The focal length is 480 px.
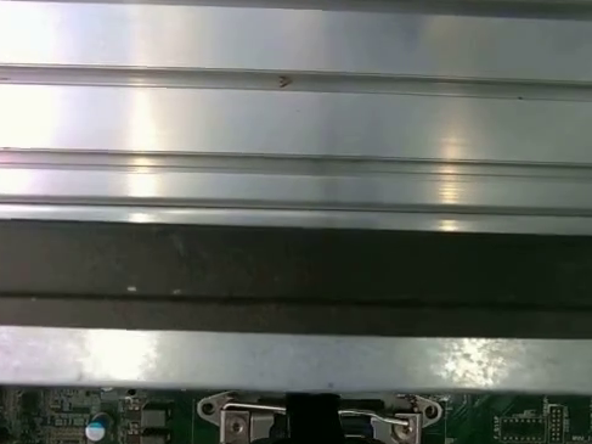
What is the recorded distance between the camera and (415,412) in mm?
200

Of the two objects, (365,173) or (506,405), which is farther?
(365,173)

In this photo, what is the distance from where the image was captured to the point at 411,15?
0.234 meters

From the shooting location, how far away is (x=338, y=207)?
0.238m

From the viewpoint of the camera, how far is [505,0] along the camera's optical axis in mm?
236

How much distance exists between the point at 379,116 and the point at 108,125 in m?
0.131

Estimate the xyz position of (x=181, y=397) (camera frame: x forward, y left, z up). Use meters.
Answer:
(0.198, 0.048, -0.073)

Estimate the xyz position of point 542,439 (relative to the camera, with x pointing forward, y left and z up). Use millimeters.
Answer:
(207, -106, -93)

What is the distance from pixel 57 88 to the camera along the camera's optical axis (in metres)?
0.227

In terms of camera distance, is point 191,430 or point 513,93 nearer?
point 191,430

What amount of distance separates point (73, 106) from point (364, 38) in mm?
143

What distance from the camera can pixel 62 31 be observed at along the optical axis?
8.82 inches

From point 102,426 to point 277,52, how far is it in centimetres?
18.1

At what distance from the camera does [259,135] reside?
0.235 m

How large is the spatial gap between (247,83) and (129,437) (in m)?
0.168

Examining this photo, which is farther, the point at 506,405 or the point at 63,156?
the point at 63,156

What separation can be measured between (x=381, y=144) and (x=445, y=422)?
0.425ft

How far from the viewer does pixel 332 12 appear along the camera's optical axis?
23.2 cm

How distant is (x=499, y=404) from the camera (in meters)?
0.206

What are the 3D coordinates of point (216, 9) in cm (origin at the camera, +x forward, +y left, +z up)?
(22.8, 3.7, 10.1)

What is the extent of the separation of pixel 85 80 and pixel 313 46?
4.33 inches
